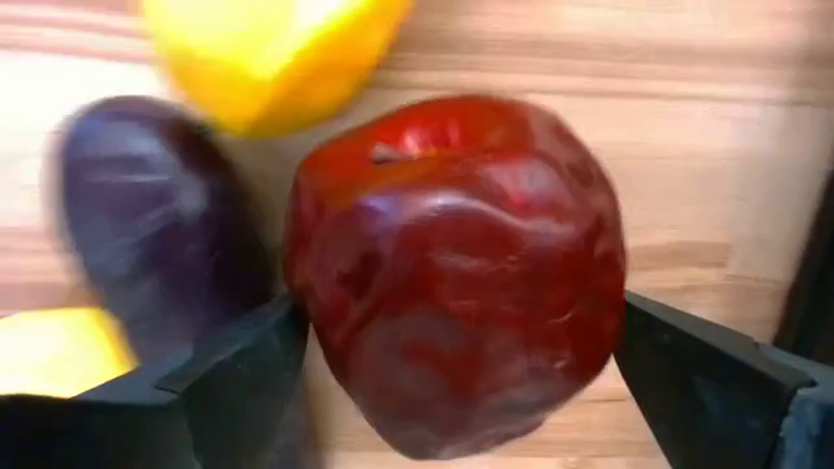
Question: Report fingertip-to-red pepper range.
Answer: 3.7 cm.

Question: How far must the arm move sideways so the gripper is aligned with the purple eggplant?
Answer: 7.0 cm left.

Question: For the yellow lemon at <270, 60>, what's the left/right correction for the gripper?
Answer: 4.0 cm left.

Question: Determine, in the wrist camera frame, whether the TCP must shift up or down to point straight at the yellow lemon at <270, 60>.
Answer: Up.

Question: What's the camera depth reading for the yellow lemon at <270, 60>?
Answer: 8.0 cm.

